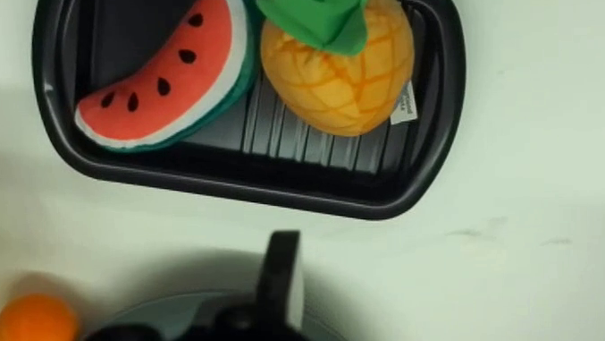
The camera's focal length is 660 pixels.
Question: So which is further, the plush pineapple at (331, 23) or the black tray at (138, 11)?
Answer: the black tray

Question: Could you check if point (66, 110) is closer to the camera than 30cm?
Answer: no

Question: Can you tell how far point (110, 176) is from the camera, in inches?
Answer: around 16.5in

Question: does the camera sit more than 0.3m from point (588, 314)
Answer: yes

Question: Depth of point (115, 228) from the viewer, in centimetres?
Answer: around 45.9cm

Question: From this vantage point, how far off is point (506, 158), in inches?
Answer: around 17.2in

